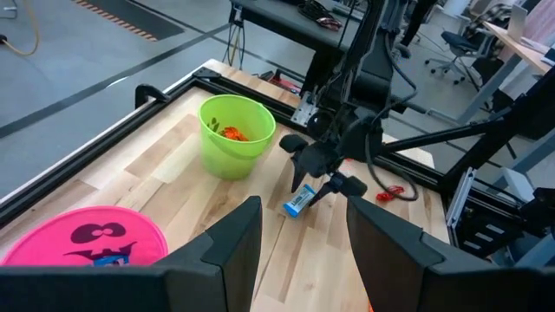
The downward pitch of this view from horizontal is 41°.
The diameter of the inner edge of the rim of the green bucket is 141mm.
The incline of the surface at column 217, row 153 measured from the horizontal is 81°.
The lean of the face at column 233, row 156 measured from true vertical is 8°.
